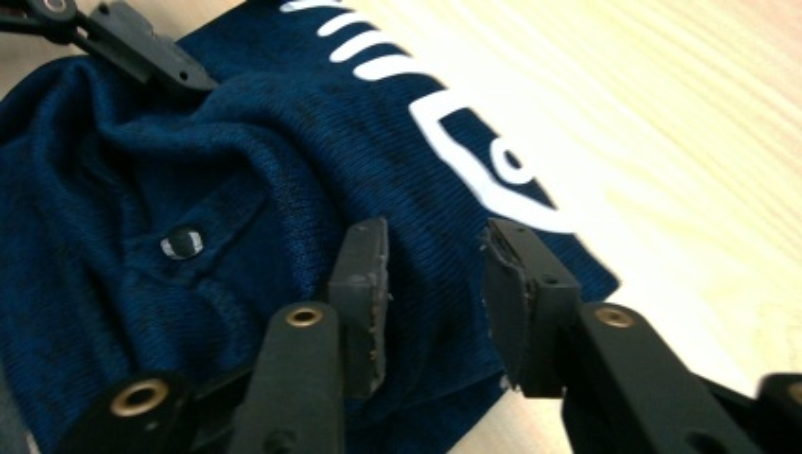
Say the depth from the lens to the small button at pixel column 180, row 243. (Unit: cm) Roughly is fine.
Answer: Its depth is about 14 cm.
